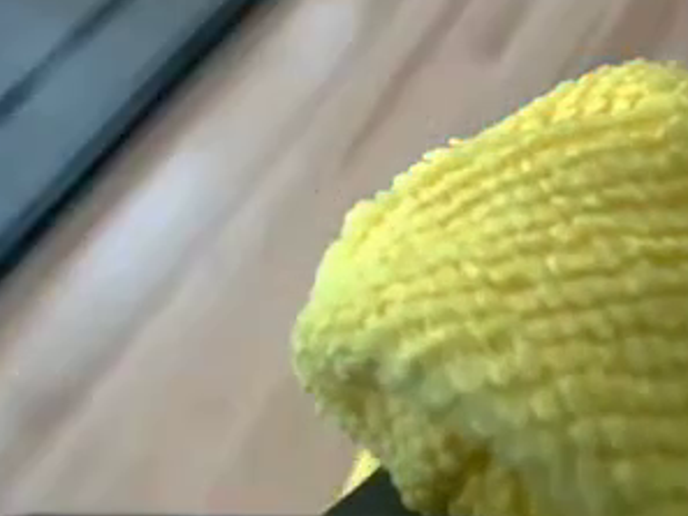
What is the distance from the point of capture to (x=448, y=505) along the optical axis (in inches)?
2.40

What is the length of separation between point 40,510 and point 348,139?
0.841 ft

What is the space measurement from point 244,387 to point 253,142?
0.544ft

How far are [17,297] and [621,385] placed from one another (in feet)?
1.488

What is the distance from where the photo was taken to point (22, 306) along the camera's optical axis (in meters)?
0.460

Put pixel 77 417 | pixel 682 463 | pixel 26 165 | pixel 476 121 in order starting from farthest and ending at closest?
1. pixel 26 165
2. pixel 476 121
3. pixel 77 417
4. pixel 682 463

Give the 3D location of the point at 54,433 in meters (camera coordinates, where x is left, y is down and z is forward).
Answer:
(0.144, 0.089, 0.409)

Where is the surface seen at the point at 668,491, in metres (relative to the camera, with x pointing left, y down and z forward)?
(-0.026, 0.019, 0.058)

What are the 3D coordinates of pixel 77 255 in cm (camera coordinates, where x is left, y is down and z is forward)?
(15.3, -0.2, 47.0)

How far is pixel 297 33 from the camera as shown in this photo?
534mm

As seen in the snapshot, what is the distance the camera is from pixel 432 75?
0.482 m

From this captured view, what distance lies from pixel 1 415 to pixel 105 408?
0.057 meters

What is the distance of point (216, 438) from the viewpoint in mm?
385

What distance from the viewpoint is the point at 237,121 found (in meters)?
0.500

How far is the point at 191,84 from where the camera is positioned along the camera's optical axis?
1.734ft

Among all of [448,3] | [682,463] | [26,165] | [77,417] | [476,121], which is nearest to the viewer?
[682,463]

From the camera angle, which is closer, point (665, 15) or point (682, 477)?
point (682, 477)

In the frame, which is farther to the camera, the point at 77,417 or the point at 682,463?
the point at 77,417

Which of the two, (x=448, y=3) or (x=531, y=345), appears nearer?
(x=531, y=345)

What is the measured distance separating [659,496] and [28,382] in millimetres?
420

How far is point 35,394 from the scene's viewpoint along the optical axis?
1.394 ft

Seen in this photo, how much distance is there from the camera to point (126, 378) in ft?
1.365
